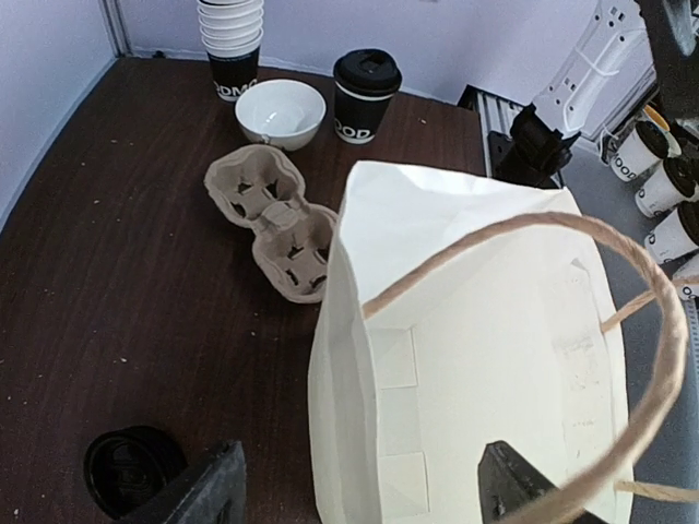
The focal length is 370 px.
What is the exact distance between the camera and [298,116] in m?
0.478

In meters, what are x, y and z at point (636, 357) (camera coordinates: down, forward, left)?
(0.128, 0.443, -0.423)

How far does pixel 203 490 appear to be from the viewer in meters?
0.069

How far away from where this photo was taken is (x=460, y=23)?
50.1cm

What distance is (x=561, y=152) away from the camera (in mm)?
404

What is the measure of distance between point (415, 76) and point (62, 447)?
780 millimetres

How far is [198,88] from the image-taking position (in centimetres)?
51.2

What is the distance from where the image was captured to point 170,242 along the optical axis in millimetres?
401

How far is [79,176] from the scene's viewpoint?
414mm

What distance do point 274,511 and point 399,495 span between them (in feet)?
0.412

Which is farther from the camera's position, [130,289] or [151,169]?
[151,169]

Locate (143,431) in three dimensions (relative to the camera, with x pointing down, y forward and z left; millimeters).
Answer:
(144, 274, 196)

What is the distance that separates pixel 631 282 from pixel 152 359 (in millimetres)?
700

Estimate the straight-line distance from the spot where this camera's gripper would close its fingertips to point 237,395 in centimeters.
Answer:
29.3

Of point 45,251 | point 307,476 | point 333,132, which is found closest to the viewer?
point 307,476

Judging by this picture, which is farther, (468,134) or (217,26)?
(468,134)

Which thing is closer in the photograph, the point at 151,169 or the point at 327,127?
the point at 151,169

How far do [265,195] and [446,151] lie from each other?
0.927 ft

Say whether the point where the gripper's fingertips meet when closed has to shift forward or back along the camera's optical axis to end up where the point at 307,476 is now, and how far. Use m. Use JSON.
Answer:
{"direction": "forward", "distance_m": 0.234}

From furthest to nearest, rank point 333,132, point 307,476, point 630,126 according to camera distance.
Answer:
point 630,126 → point 333,132 → point 307,476

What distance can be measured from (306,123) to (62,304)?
0.394 meters

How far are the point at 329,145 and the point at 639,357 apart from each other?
570 mm

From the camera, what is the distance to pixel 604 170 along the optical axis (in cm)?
60.4

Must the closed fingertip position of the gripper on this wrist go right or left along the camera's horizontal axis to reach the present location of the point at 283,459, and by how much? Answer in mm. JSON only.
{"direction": "left", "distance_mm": 77}

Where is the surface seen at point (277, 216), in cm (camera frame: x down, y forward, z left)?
(-6.2, 39.0, 8.9)

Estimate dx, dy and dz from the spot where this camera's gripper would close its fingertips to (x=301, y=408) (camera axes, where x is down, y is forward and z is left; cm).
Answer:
(8.5, 26.2, 6.0)

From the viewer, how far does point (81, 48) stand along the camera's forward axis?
445 mm
